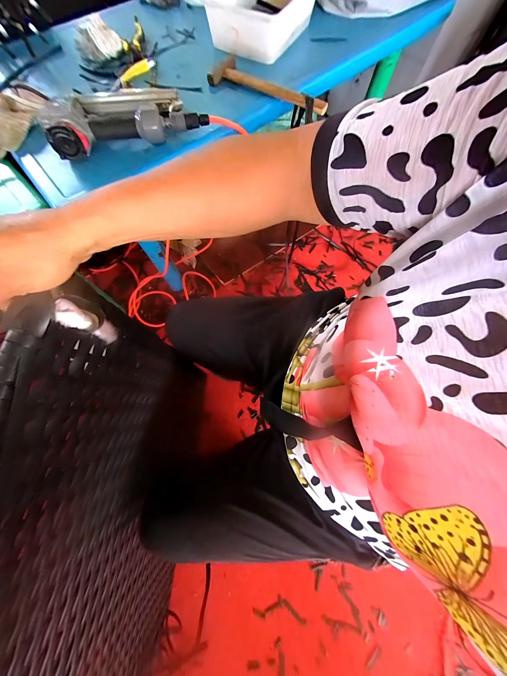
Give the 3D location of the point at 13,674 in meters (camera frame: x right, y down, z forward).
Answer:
(-0.198, 0.277, 0.190)

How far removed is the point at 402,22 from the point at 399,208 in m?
0.95

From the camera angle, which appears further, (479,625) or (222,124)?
(222,124)

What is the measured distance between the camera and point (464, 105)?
13.1 centimetres

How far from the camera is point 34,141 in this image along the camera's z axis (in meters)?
0.45

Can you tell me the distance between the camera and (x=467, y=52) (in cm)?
89.5

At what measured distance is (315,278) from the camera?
0.92m

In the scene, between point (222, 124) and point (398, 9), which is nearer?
point (222, 124)

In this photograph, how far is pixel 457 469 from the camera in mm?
145

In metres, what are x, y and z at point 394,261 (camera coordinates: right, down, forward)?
(0.127, -0.069, 0.208)

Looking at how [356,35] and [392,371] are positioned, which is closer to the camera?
[392,371]

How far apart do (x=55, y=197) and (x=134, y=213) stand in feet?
1.27

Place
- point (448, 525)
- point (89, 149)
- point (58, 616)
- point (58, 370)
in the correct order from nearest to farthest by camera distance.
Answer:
point (448, 525)
point (58, 370)
point (58, 616)
point (89, 149)

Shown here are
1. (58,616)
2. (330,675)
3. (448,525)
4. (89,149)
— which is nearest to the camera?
(448,525)

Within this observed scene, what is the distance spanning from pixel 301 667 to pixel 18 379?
3.066ft

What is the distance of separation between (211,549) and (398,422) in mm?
294

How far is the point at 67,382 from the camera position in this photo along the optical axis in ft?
0.70

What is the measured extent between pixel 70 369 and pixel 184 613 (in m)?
0.81

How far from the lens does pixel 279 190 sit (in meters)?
0.21

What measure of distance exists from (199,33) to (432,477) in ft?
3.20

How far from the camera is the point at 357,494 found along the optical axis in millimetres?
242

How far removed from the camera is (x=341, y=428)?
9.39 inches

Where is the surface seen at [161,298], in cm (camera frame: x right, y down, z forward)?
(-35.5, -15.3, 88.8)
